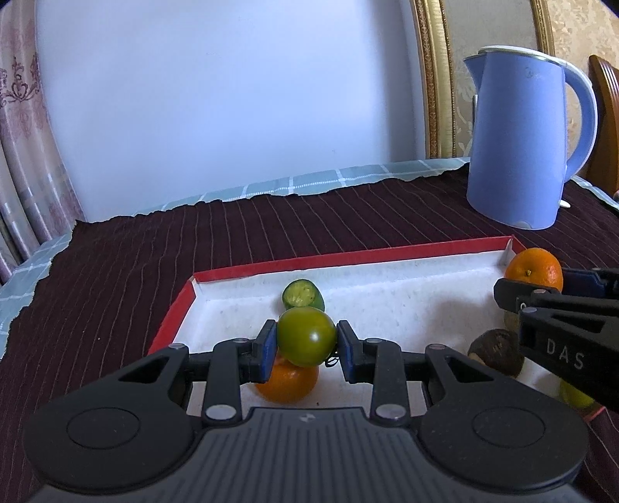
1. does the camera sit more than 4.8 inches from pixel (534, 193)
Yes
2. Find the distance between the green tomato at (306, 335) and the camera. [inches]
Depth: 5.3 inches.
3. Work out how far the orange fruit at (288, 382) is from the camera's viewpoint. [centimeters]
Roughly 16.6 centimeters from the viewpoint.
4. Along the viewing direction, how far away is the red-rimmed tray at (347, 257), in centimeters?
Maybe 25.0 centimeters.
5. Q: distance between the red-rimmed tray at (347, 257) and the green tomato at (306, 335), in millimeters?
My estimate is 127 millimeters.
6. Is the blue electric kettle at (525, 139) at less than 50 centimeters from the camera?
Yes
